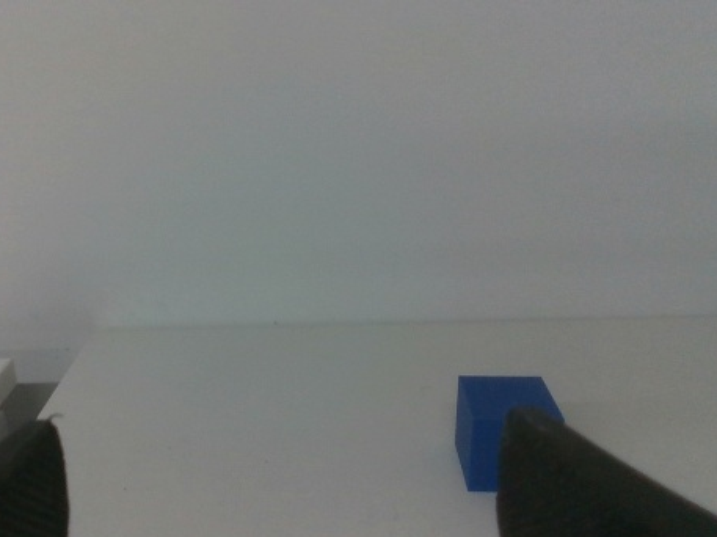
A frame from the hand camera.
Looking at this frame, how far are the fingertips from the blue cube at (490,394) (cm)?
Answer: 34.1 cm
